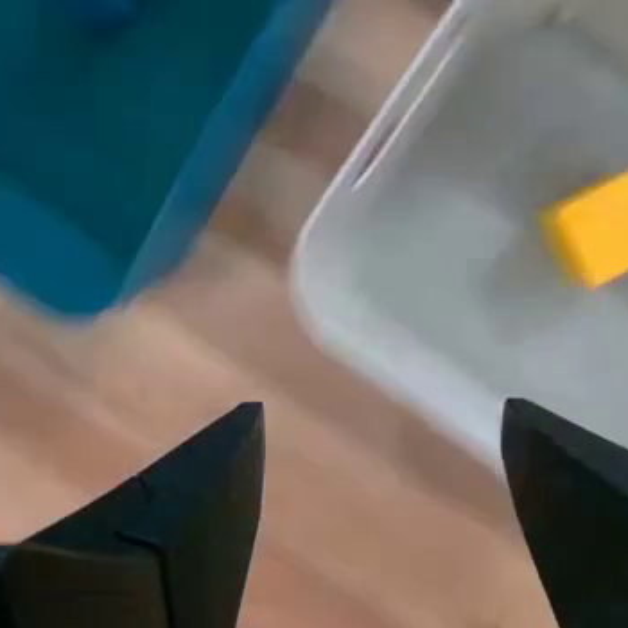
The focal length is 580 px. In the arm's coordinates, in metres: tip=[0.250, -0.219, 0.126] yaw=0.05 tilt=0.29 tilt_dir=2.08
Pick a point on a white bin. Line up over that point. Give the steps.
White bin: at (469, 341)
Spot straight below the gripper: (396, 371)
Gap right in the picture ≈ 0.028 m
Gap up in the picture ≈ -0.002 m
Picture right, in the arm's axes = (cos(yaw), sin(yaw)) = (cos(0.05), sin(0.05)) = (0.999, 0.050)
Picture up, in the arm's axes = (-sin(yaw), cos(yaw)) = (-0.050, 0.999)
Move = gap right * picture right + gap up * picture up = 0.028 * (0.999, 0.050) + (-0.002) * (-0.050, 0.999) = (0.028, -0.001) m
Goal = tip + move = (0.250, -0.219) + (0.028, -0.001) = (0.278, -0.220) m
Distance to move = sqrt(0.028^2 + (-0.001)^2) = 0.028 m
Lined up to begin with (within 0.02 m)? 0.028 >= 0.02, so no
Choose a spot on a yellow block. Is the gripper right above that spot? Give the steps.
Yellow block: at (612, 226)
Spot straight below the gripper: (396, 371)
Gap right in the picture ≈ 0.071 m
Gap up in the picture ≈ 0.042 m
Picture right, in the arm's axes = (cos(yaw), sin(yaw)) = (cos(0.05), sin(0.05)) = (0.999, 0.050)
Picture up, in the arm's axes = (-sin(yaw), cos(yaw)) = (-0.050, 0.999)
Move = gap right * picture right + gap up * picture up = 0.071 * (0.999, 0.050) + 0.042 * (-0.050, 0.999) = (0.069, 0.046) m
Goal = tip + move = (0.250, -0.219) + (0.069, 0.046) = (0.319, -0.173) m
Distance to move = sqrt(0.069^2 + 0.046^2) = 0.083 m
Lined up (within 0.02 m)? 0.083 >= 0.02, so no
